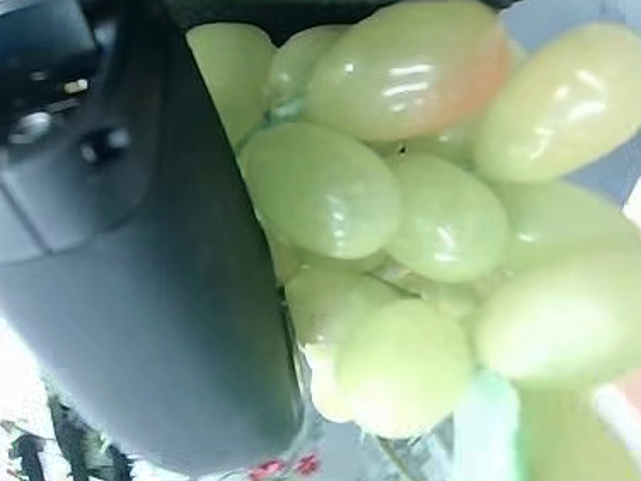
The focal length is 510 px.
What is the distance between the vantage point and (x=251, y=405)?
0.080 meters

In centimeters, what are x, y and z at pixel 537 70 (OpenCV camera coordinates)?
(3.5, -2.8, 8.5)

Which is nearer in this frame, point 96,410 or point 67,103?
point 67,103

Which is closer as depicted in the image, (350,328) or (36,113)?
(36,113)

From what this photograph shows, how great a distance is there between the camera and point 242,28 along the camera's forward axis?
3.41 inches

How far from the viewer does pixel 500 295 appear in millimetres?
101

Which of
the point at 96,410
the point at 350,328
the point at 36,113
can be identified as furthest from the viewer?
the point at 350,328

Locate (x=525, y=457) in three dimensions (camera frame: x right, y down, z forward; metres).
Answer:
(0.037, 0.039, 0.102)

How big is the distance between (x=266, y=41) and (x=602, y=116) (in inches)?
2.20

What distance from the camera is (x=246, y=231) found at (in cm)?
7.1

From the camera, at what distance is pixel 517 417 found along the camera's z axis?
102 mm

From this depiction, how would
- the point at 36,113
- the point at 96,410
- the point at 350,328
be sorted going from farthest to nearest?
the point at 350,328, the point at 96,410, the point at 36,113

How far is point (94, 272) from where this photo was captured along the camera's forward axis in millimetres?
53

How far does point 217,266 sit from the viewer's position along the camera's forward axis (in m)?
0.064

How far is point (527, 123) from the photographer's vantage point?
0.087m

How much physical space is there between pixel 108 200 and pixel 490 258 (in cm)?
6.9

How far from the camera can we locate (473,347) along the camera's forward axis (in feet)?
0.338

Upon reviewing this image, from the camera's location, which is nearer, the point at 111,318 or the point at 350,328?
the point at 111,318

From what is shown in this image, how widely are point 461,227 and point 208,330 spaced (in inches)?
1.84

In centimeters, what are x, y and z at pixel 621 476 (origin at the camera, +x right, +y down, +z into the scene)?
(5.4, 4.2, 10.4)

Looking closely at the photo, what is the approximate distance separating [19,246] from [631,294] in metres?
0.094

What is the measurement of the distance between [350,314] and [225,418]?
0.096 ft
